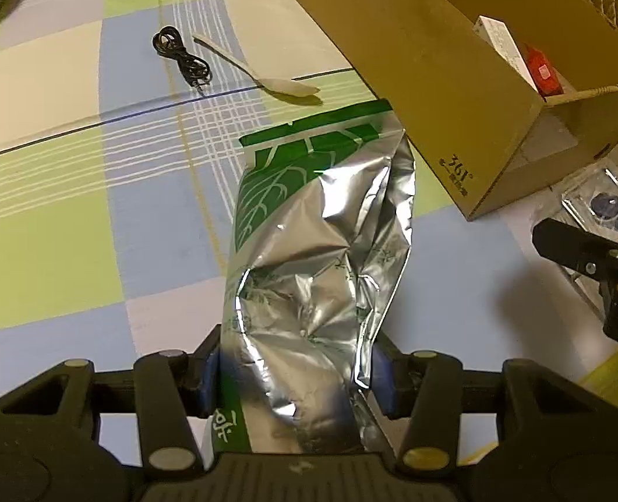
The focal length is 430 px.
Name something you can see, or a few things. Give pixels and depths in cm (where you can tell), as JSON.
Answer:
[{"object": "checked tablecloth", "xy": [17, 221], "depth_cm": 28.1}, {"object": "pale plastic spoon", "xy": [289, 87], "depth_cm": 35.8}, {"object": "coiled black cable", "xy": [183, 57]}, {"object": "open cardboard box", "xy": [431, 92], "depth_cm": 30.4}, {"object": "crumpled silver-and-green foil pouch", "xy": [320, 238], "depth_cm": 12.8}]

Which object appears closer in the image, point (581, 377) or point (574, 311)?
point (581, 377)

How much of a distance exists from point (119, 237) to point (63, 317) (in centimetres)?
7.0

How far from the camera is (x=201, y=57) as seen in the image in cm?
38.4

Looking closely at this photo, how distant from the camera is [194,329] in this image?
26.2 cm

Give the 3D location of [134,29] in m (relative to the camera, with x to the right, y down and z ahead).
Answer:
(-0.188, -0.237, 0.398)

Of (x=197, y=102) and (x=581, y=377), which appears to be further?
(x=197, y=102)

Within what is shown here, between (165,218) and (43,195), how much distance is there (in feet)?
0.354

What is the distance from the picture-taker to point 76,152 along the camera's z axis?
31.6 centimetres

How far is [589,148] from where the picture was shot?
0.319 metres

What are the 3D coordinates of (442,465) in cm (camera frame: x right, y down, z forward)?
(2.1, 3.4, 6.1)

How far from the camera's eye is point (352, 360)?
12.2 cm

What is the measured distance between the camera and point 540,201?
345mm

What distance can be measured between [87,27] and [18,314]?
13.09 inches

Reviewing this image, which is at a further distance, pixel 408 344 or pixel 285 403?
pixel 408 344

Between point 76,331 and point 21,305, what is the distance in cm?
4.9

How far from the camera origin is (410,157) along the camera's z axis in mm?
139

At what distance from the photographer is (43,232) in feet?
0.920
